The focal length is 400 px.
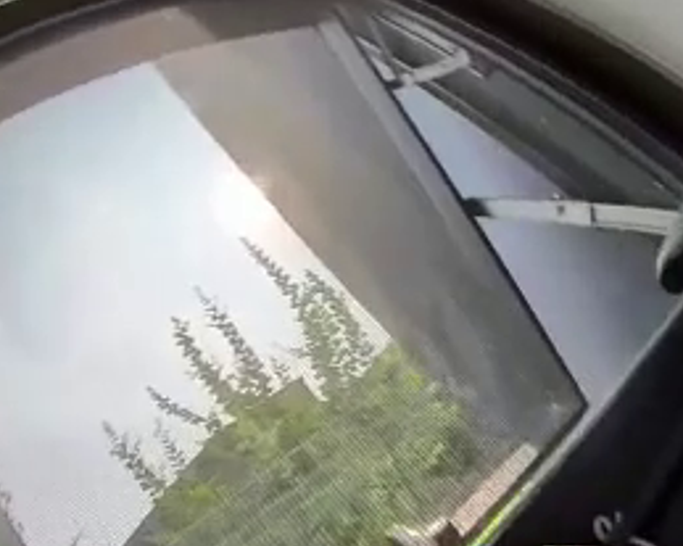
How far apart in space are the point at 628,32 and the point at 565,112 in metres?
0.115

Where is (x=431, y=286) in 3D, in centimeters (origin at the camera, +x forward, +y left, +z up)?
(54.3, -12.0, -1.6)

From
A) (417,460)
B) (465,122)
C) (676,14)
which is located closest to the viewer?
(676,14)

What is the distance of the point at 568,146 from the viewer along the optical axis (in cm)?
39.2

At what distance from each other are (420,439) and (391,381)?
8.1 centimetres

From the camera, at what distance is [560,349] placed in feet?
1.703

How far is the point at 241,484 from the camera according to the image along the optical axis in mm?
392

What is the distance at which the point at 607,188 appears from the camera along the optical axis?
14.45 inches

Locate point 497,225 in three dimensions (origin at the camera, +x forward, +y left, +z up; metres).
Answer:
(0.529, -0.209, 0.072)

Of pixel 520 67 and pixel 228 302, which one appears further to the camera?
pixel 228 302

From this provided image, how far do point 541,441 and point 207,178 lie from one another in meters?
0.557

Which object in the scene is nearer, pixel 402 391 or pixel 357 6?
pixel 402 391

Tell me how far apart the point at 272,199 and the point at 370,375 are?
25.1cm

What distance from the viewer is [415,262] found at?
0.550 meters

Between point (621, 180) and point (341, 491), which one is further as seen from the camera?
point (341, 491)

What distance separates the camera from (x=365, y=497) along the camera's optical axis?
0.411 metres

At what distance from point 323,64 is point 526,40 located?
1.139 ft

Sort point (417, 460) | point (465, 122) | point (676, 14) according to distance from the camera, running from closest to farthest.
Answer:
point (676, 14) < point (417, 460) < point (465, 122)

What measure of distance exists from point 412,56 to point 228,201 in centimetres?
31.1

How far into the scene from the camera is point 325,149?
583 mm

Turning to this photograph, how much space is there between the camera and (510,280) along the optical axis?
51.8 centimetres

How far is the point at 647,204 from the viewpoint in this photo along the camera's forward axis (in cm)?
32.4

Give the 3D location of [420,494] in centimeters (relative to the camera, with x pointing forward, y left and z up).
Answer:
(42.3, -8.0, -26.2)
